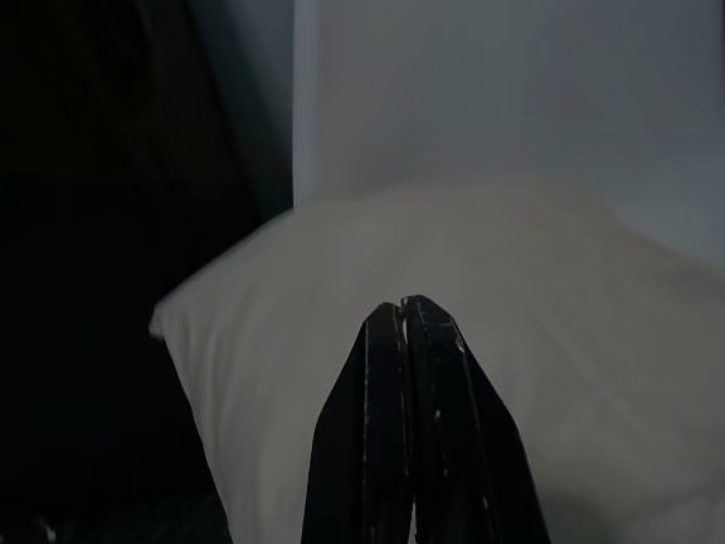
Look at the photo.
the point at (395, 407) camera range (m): 0.075
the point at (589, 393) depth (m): 0.244
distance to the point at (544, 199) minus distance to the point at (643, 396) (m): 0.154
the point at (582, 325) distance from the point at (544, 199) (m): 0.151
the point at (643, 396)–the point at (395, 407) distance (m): 0.215
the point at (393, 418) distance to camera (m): 0.073
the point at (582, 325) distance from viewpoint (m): 0.274
